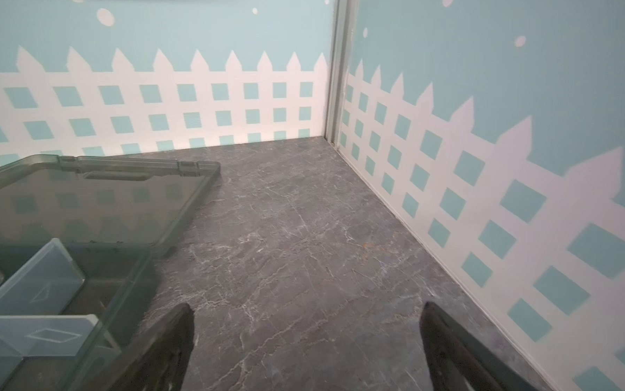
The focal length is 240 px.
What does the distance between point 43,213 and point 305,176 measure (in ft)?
1.153

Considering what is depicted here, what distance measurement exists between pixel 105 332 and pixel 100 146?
42.0 centimetres

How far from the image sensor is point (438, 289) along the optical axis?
256mm

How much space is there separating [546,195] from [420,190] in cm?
15.0

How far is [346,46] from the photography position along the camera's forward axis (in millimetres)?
463

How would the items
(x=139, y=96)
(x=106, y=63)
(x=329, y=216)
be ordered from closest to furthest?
1. (x=329, y=216)
2. (x=106, y=63)
3. (x=139, y=96)

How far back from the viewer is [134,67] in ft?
1.270

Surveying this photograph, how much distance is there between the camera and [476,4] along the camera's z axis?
24.0cm

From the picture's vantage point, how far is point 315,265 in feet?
0.873

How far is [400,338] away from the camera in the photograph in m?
0.215

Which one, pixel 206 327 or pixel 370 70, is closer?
pixel 206 327

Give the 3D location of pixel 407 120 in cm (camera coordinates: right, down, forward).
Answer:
(14.4, -10.6, 35.6)

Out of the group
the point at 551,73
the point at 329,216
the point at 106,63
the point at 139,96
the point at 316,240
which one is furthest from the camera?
the point at 139,96

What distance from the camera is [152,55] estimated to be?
15.22 inches

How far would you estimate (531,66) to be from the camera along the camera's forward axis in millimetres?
208

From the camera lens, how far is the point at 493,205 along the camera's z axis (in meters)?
0.262

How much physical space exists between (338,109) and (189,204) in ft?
1.242

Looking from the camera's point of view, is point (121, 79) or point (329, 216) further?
point (121, 79)

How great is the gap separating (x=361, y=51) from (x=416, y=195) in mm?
272

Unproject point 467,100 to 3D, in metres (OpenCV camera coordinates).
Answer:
(0.175, -0.101, 0.266)

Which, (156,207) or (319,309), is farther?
(156,207)

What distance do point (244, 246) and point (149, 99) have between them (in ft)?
1.129

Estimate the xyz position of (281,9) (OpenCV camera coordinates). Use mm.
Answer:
(-57, -319, 417)
